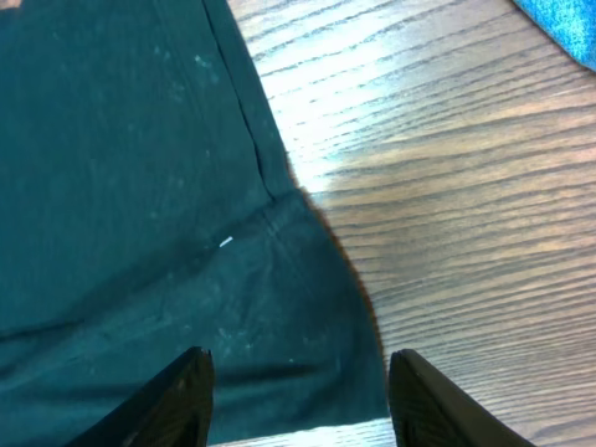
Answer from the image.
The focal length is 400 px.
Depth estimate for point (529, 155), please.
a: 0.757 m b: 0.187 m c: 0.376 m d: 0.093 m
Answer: b
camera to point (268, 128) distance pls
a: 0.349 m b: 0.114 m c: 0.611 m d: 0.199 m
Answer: d
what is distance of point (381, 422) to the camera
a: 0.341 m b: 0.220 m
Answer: b
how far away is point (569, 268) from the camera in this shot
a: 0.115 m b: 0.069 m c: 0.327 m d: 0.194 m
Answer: d
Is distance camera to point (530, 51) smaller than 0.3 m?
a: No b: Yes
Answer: b
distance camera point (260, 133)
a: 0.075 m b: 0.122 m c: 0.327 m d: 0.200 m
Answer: d
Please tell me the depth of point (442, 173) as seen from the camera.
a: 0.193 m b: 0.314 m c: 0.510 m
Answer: a
